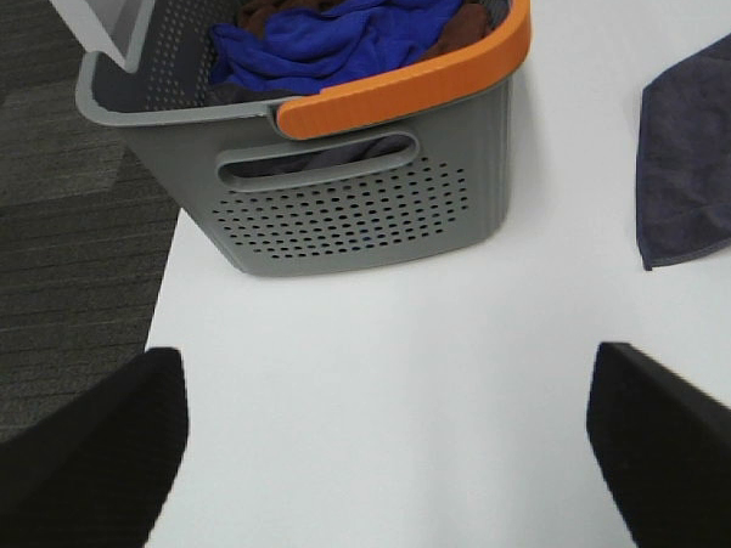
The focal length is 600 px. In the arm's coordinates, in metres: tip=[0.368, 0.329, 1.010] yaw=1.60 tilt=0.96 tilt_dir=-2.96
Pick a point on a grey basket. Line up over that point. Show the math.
Grey basket: at (428, 198)
Where the gripper would land: (477, 545)
Gap right in the image ≈ -0.011 m
Gap up in the image ≈ 0.198 m
Image right, in the arm's axes = (cos(yaw), sin(yaw)) = (cos(1.60), sin(1.60)) = (-0.029, 1.000)
Image up, in the arm's axes = (-sin(yaw), cos(yaw)) = (-1.000, -0.029)
Move = gap right × image right + gap up × image up = -0.011 × (-0.029, 1.000) + 0.198 × (-1.000, -0.029) = (-0.198, -0.017) m
Target = tip + move = (0.368, 0.329) + (-0.198, -0.017) = (0.170, 0.312) m
Distance to move = √((-0.198)² + (-0.017)²) = 0.199 m
Lined up before the move (within 0.02 m)? 0.199 ≥ 0.02, so no
